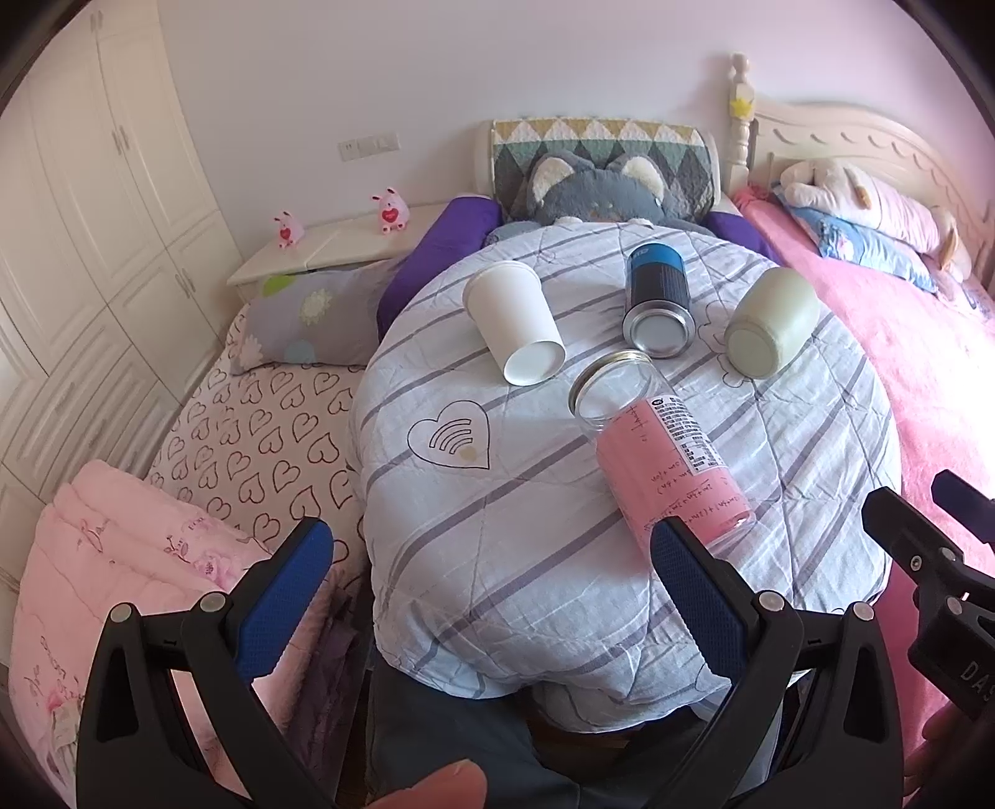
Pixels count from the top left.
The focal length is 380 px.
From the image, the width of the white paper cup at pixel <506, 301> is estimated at 58 mm.
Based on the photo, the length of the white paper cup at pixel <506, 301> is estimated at 109 mm.
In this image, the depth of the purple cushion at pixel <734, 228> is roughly 772 mm.
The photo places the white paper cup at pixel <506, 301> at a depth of 301 mm.
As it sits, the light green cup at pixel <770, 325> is 68 mm tall.
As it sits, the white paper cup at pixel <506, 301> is 66 mm tall.
